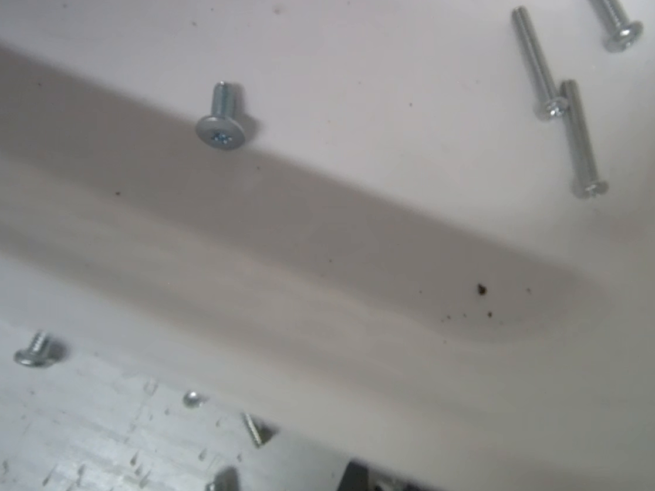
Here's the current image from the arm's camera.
What's the approach distance from the fingertips to the small silver-grey metal screw at (554, 104)? Round it.

around 0.06 m

What's the approach distance from the fingertips to the thin screw at (218, 129)? Round it.

around 0.05 m

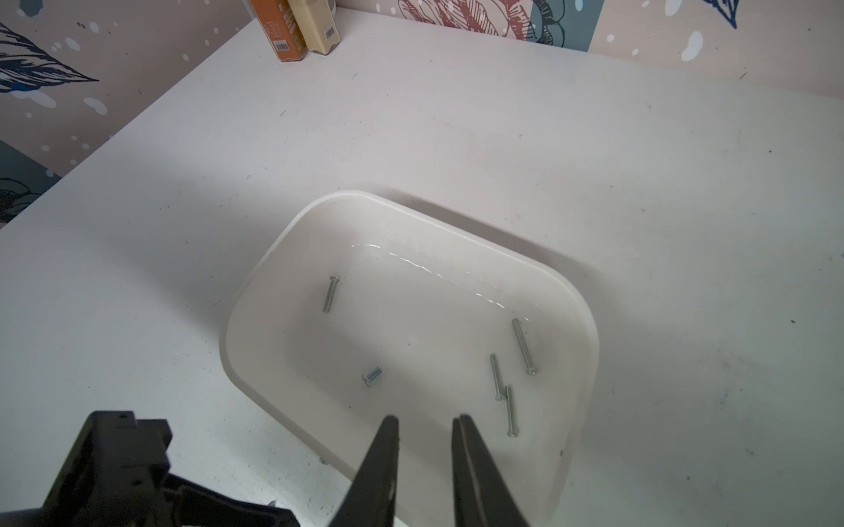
What's the approach distance from the fingertips to the small silver-grey metal screw at (493, 359)? Round it.

around 0.12 m

What's the approach distance from the fingertips to the thin screw at (517, 324)? Round it.

around 0.14 m

